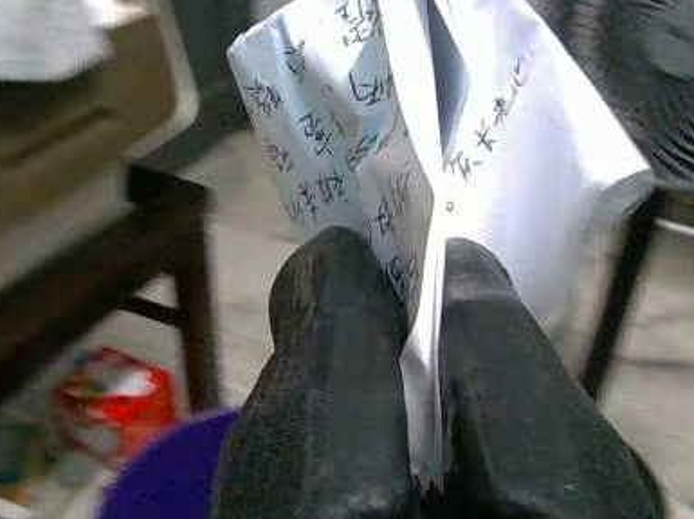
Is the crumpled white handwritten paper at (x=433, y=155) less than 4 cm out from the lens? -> no
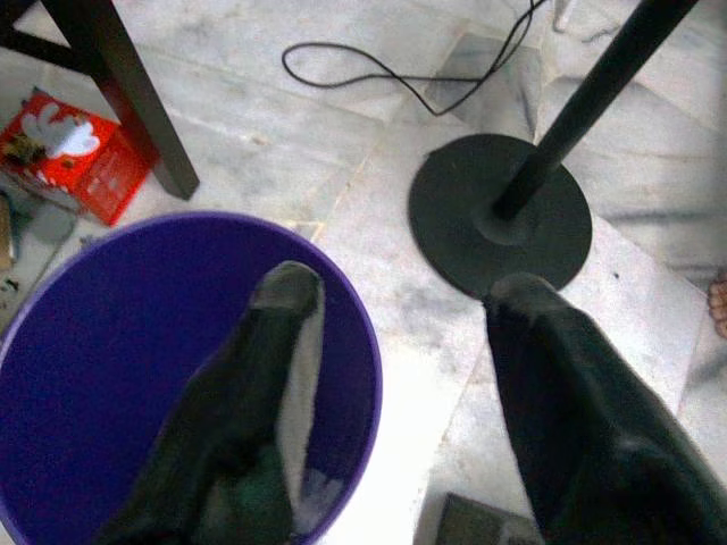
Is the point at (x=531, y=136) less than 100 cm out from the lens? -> yes
